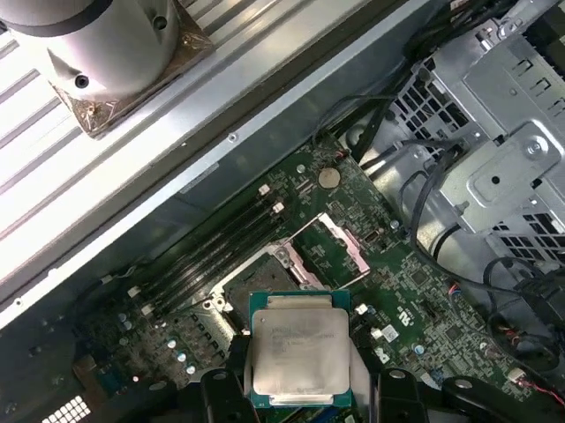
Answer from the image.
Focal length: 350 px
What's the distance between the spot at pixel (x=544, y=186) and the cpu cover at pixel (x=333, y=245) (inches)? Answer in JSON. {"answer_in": 6.5}
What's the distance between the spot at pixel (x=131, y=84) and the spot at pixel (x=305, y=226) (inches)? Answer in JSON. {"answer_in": 8.6}
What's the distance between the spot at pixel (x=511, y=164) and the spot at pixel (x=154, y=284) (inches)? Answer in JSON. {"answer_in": 12.0}
